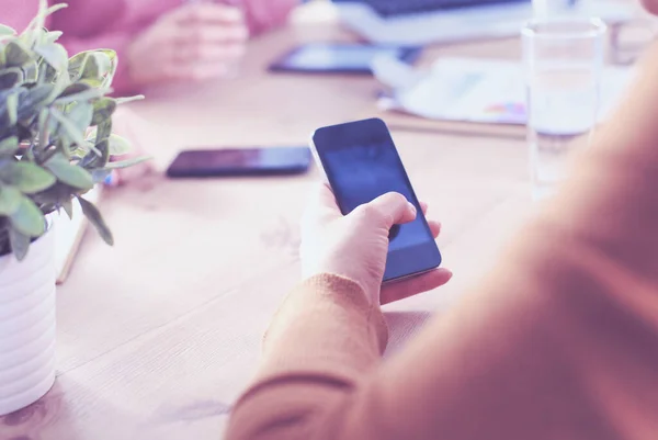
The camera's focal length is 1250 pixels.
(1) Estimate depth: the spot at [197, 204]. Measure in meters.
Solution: 1.005 m or so.
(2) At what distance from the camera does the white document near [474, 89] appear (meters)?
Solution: I'd estimate 1.207 m.
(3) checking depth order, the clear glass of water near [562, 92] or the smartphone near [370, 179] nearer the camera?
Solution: It looks like the smartphone is nearer.
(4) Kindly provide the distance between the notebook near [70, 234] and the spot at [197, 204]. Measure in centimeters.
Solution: It's about 11.9 cm.
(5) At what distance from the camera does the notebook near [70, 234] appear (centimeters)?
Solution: That's 92.7 cm.
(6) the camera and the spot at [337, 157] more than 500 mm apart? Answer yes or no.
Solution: Yes.
